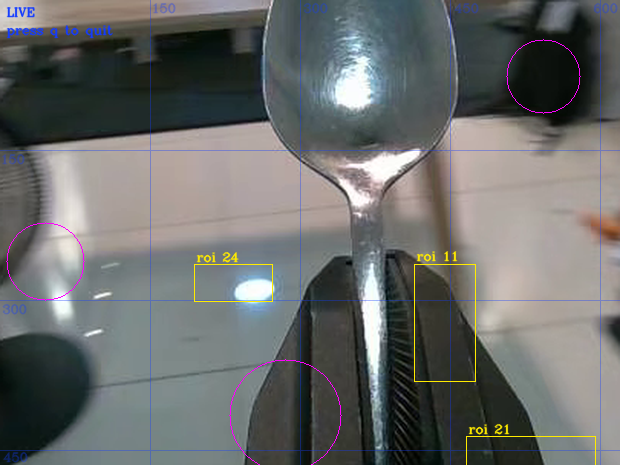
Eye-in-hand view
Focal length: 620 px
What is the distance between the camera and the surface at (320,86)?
123mm
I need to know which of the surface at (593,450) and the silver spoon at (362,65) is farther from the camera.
the surface at (593,450)
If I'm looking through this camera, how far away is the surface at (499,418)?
74mm
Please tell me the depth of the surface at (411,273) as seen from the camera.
94mm
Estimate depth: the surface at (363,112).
121mm
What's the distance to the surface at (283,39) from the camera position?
126mm
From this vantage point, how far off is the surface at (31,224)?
915mm
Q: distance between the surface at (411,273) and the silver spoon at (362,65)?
48mm
